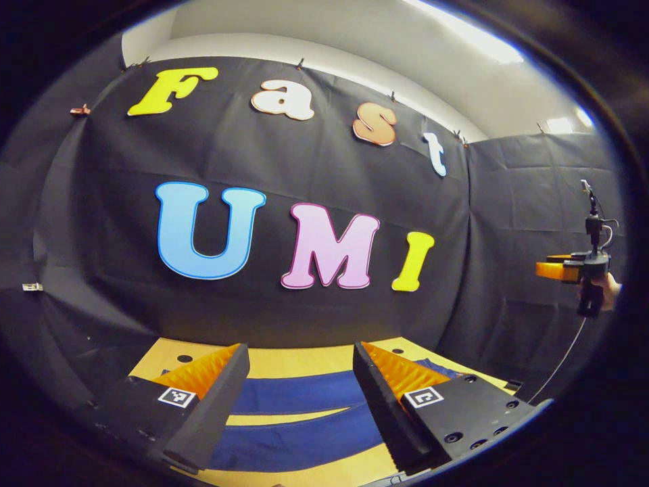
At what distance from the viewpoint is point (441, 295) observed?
3.224ft

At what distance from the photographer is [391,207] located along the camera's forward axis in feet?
2.733

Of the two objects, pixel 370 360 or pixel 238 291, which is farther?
pixel 238 291

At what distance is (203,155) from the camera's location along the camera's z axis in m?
0.537

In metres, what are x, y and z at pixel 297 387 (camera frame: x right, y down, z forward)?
(-0.064, 0.455, 0.476)

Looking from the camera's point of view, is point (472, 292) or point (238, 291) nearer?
point (238, 291)

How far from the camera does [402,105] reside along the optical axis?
2.956ft

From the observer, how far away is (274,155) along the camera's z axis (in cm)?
64.3

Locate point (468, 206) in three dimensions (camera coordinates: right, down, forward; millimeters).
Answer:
(845, -243, 1040)

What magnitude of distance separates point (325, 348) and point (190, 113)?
112.3 centimetres

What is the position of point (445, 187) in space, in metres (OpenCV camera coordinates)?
(0.641, -0.333, 0.972)

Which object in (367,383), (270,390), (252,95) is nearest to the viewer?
(367,383)

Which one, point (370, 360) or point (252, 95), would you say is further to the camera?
point (252, 95)

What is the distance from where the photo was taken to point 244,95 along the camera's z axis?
57.9 centimetres

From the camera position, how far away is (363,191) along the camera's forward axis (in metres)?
0.765

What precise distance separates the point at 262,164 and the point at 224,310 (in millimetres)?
545

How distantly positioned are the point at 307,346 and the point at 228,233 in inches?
22.09

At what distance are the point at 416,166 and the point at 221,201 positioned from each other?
84.7 cm

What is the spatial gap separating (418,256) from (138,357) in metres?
1.205

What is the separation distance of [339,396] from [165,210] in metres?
0.779

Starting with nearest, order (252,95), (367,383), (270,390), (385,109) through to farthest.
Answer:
(367,383), (270,390), (252,95), (385,109)

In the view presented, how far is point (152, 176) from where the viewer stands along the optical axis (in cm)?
46.9

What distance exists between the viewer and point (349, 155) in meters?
0.746
